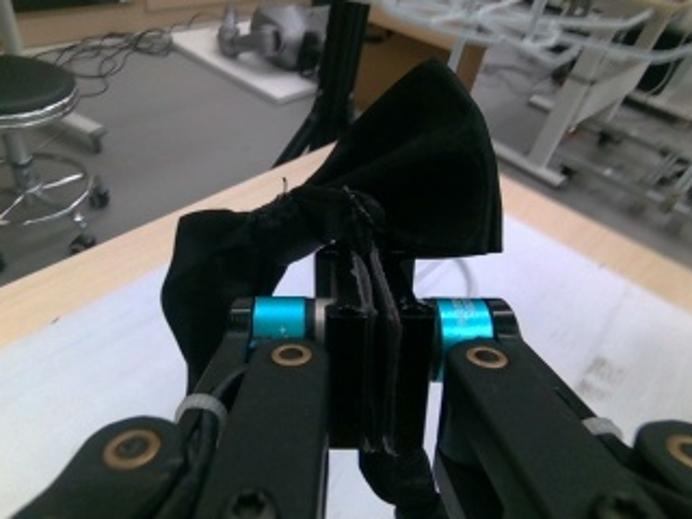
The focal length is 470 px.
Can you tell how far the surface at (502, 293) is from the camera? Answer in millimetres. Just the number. 414
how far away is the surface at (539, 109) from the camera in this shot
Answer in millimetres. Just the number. 2712
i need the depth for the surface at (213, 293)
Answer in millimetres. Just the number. 114
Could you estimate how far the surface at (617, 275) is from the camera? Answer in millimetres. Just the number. 466
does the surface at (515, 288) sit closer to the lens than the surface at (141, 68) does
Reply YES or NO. YES
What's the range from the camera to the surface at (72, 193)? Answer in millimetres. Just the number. 1323
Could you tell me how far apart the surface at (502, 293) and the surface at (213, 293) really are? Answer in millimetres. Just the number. 345
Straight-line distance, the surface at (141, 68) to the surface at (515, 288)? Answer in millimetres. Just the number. 2249
